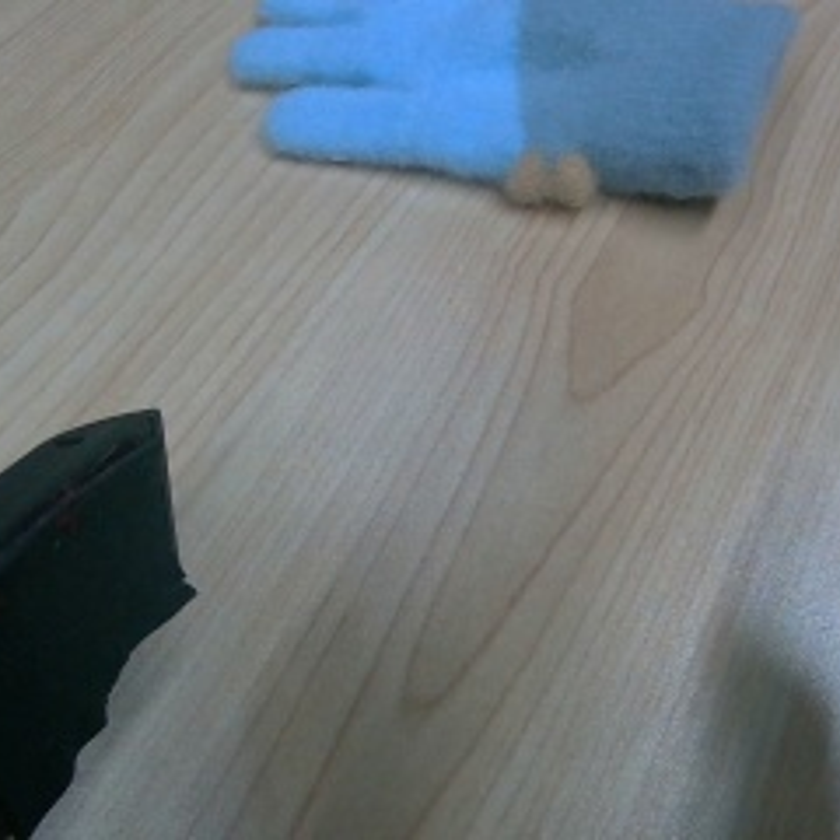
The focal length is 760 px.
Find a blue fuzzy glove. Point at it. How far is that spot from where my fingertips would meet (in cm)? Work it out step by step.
Where the fingertips would meet: pixel (526, 471), depth ≈ 11.4 cm
Blue fuzzy glove: pixel (551, 96), depth ≈ 15.9 cm
Ahead = object depth - fingertip depth = 15.9 - 11.4 = 4.5 cm
Right of the fingertips ≈ 0.9 cm
Down from the fingertips ≈ -7.6 cm
Distance = √(ahead² + right² + down²) = √(4.5² + 0.9² + (-7.6)²) = 8.9 cm
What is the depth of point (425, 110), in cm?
16.5
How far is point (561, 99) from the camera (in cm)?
15.8
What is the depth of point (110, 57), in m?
0.198
